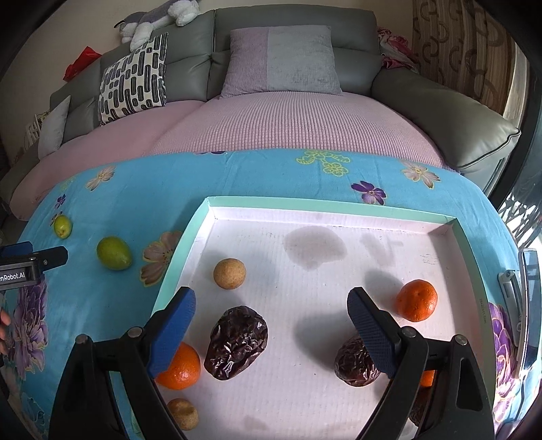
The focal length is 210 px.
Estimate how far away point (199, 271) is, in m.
0.18
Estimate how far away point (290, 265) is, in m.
0.18
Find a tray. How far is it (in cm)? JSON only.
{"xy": [304, 253], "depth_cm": 19.2}
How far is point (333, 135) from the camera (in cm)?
36.1
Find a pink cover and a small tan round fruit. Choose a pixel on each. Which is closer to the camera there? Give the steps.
Pink cover: pixel (271, 119), depth ≈ 39.8 cm
Small tan round fruit: pixel (230, 272), depth ≈ 16.0 cm
Depths: 16.0 < 39.8
Closer: small tan round fruit
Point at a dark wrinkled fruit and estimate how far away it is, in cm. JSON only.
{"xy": [240, 333], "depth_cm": 11.8}
